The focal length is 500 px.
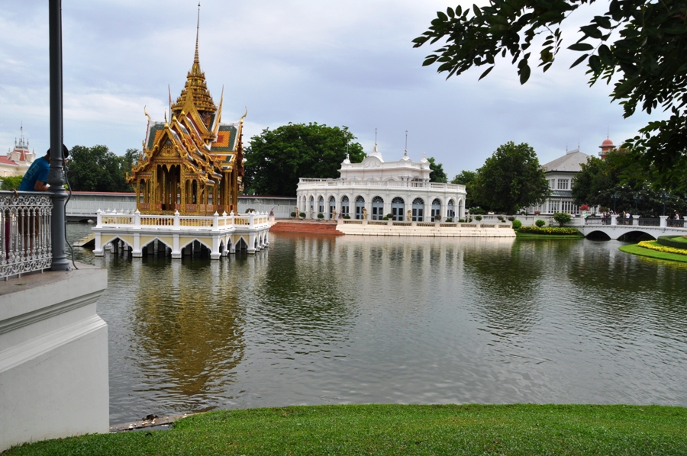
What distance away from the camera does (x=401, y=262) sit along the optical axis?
24531mm

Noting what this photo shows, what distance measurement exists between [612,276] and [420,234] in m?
23.3

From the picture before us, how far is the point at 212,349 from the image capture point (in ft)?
31.8

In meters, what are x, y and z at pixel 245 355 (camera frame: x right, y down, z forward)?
(-1.86, 2.42, 9.46)

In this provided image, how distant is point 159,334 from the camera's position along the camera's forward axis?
416 inches

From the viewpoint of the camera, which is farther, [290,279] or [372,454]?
[290,279]

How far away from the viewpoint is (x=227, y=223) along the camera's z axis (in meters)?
24.4

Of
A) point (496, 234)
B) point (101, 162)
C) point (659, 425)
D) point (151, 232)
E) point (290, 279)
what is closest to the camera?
point (659, 425)

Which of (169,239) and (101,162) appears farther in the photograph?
(101,162)

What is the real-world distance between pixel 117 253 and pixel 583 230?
149 ft

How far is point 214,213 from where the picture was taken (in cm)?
2338

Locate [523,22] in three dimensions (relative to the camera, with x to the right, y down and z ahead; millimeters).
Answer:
(1539, -1762, 4277)

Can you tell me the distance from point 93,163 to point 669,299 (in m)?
65.7

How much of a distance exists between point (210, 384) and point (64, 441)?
151 inches

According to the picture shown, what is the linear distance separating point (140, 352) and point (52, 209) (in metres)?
5.10

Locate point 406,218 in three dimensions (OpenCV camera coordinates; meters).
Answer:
(6.57, -1.00, 52.12)

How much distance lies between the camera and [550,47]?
172 inches

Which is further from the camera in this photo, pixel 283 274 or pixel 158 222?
pixel 158 222

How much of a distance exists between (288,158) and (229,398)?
55351mm

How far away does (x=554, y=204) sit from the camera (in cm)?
7412

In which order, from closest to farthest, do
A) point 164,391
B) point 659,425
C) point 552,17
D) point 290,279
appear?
point 552,17 → point 659,425 → point 164,391 → point 290,279

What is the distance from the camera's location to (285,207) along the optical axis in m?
60.9

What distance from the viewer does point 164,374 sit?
839cm
